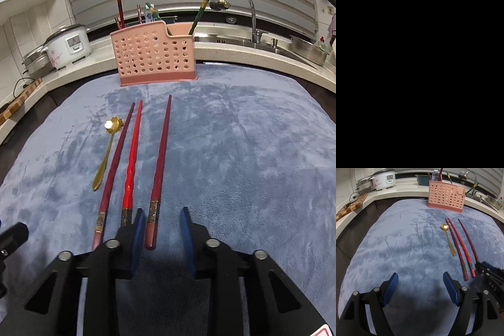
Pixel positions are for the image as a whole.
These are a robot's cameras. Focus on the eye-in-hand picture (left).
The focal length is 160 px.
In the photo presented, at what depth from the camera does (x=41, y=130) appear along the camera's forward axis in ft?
0.927

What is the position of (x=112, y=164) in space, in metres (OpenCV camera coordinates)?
(-0.063, -0.005, 0.174)

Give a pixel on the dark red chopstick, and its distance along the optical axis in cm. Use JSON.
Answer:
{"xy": [114, 171], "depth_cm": 16.8}

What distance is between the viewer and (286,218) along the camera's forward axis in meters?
0.108

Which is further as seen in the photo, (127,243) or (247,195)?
(247,195)

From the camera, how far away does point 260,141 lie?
0.533 feet

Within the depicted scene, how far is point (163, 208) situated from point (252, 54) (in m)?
0.488

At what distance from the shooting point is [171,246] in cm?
11.3

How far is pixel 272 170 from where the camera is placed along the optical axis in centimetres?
13.8

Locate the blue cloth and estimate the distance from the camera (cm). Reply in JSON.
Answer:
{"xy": [253, 155], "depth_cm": 15.3}

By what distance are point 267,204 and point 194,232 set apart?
8.0cm

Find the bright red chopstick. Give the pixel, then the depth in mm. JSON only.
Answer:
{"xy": [133, 165], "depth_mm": 167}

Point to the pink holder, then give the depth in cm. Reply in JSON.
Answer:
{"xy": [154, 57], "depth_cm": 28.0}

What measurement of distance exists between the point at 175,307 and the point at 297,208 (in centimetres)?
13.4

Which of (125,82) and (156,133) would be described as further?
(125,82)

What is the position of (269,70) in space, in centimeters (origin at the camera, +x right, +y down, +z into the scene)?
(31.3, -30.4, 35.3)

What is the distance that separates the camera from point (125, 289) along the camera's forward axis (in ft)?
0.310

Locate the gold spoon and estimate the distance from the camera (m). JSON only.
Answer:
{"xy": [105, 155], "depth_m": 0.189}

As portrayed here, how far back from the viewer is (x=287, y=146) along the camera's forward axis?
0.151m

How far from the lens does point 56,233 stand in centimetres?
12.7

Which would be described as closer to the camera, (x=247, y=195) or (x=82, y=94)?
(x=247, y=195)

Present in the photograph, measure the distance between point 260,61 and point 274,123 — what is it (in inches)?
13.00
